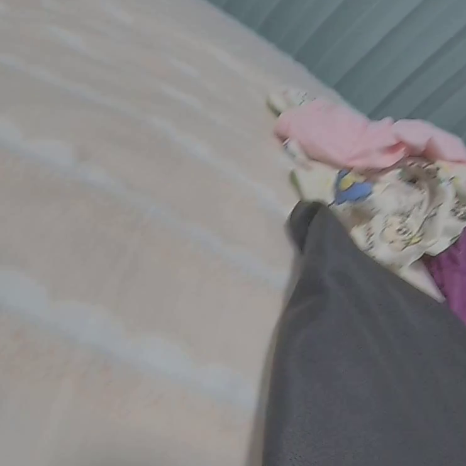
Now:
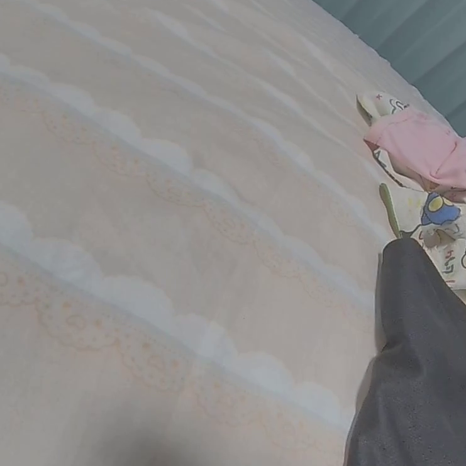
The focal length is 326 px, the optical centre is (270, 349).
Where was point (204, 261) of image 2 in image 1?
[86, 247]
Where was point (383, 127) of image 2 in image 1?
[291, 118]
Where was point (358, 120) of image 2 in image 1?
[266, 115]
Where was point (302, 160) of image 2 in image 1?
[202, 150]
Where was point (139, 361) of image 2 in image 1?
[10, 351]
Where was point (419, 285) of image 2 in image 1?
[333, 257]
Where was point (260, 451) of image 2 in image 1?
[157, 441]
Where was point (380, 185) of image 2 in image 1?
[290, 172]
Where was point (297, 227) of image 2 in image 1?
[194, 211]
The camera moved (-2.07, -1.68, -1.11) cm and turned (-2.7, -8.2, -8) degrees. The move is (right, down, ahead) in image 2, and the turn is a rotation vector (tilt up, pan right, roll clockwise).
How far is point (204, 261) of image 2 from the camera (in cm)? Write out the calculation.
Match in image 1: (86, 247)
Lens distortion: too large to triangulate
Depth: about 13.0 cm
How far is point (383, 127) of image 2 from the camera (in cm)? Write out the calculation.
Match in image 1: (291, 118)
Lens distortion: too large to triangulate
Depth: about 28.5 cm
